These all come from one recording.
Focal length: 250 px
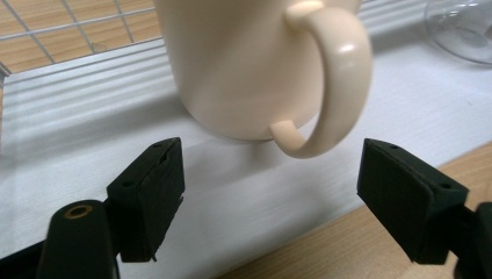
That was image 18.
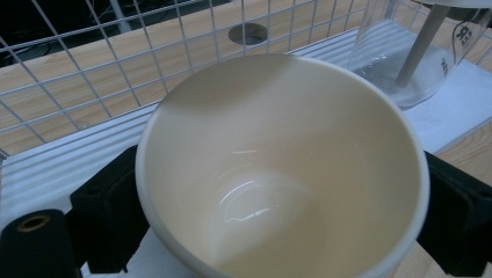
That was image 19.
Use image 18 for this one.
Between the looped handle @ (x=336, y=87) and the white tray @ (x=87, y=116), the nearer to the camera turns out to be the looped handle.
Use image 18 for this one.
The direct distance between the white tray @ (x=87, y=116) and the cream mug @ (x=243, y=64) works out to ten centimetres.
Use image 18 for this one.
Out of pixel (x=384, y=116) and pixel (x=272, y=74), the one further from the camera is pixel (x=384, y=116).
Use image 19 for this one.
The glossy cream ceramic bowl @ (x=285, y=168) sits twelve centimetres from the camera.
